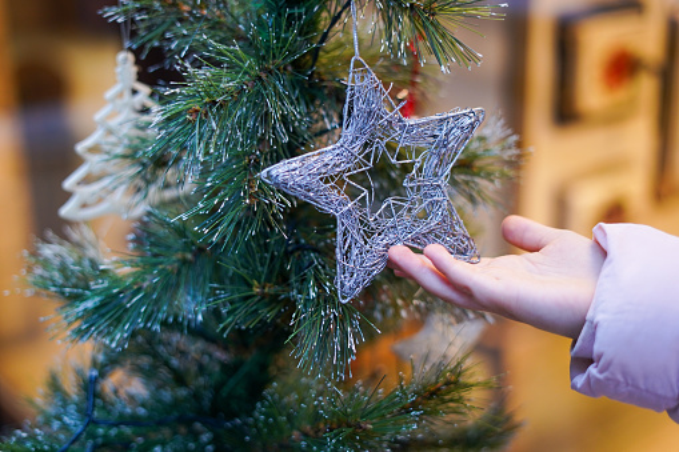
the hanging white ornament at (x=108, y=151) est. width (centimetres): 8.3
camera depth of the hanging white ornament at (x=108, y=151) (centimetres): 64.1
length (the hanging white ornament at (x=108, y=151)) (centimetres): 12.1
